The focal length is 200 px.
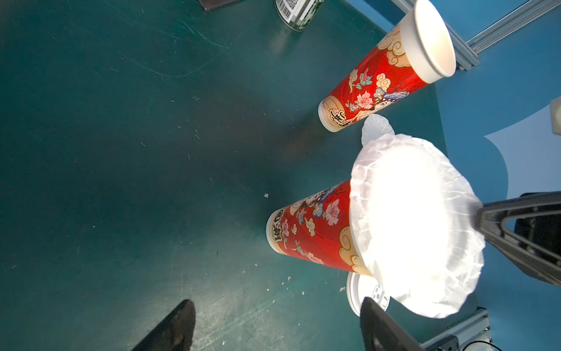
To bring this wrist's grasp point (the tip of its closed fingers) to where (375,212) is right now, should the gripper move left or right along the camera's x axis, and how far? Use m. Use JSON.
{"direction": "right", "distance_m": 0.056}

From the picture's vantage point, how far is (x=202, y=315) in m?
0.214

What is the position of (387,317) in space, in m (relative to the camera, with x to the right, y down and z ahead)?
(0.044, 0.047, 0.078)

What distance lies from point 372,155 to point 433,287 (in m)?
0.081

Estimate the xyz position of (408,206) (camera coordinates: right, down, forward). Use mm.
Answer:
(83, 11, 124)

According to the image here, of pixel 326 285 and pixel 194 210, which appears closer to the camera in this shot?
pixel 194 210

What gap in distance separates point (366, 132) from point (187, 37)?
344 millimetres

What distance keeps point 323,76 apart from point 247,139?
0.699 ft

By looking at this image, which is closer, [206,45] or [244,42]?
[206,45]

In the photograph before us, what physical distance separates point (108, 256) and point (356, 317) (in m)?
0.345

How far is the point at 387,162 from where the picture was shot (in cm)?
12.3

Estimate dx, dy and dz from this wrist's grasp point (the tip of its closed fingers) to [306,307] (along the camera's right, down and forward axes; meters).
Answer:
(0.042, 0.106, 0.182)

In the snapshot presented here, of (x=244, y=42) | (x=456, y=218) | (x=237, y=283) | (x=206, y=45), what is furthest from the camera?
(x=244, y=42)

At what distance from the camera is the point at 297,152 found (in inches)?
12.35

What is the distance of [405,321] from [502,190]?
1.528 feet

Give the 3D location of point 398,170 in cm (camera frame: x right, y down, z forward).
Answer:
(7.7, -1.1, 12.5)

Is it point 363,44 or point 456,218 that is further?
point 363,44

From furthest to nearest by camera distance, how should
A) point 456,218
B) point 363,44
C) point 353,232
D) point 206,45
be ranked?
point 363,44 → point 206,45 → point 456,218 → point 353,232

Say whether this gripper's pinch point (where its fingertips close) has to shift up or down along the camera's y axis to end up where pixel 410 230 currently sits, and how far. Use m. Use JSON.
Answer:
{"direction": "up", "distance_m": 0.027}

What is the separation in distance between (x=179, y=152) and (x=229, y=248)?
0.397ft

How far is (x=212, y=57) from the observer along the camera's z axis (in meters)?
0.269

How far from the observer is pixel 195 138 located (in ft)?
0.790

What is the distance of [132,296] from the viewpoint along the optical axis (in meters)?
0.188

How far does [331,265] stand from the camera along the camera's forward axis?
16.3 centimetres

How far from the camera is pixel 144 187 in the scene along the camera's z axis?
8.17 inches

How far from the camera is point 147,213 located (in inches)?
8.06

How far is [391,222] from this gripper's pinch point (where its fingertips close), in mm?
78
